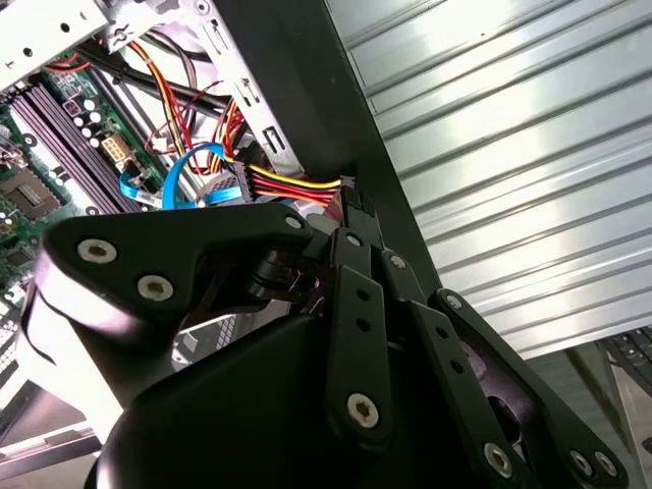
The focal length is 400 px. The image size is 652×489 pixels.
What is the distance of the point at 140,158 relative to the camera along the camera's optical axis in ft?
1.103

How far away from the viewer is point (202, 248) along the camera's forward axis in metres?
0.087

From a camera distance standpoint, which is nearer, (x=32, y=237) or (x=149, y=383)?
(x=149, y=383)

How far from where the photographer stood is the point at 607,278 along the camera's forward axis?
423 millimetres

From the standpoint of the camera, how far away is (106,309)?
0.217 ft

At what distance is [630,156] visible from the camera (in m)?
0.351

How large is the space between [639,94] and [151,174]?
0.407 metres

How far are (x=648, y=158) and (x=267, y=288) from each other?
395 mm

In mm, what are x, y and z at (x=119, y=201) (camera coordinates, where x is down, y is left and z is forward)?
(-36, 179, 350)

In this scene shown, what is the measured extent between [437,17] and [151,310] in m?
0.308

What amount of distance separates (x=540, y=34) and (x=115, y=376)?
353 mm

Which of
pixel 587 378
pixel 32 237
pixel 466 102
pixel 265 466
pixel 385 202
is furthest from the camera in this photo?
pixel 587 378

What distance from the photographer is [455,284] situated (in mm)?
432

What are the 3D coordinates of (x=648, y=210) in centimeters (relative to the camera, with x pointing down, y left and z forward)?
(-3.1, -30.8, 38.0)

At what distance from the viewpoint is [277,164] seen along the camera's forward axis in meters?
0.177

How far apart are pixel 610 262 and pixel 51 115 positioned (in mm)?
533

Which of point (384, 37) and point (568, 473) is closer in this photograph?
point (568, 473)

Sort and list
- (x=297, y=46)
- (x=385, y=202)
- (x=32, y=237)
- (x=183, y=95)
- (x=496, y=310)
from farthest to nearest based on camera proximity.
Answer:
(x=496, y=310), (x=32, y=237), (x=183, y=95), (x=385, y=202), (x=297, y=46)

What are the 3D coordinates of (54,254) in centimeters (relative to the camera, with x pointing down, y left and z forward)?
(0.2, 4.5, 6.7)

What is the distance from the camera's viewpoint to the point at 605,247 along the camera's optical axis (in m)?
0.403

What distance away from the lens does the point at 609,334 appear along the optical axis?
46.5 cm

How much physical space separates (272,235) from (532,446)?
7.9 centimetres
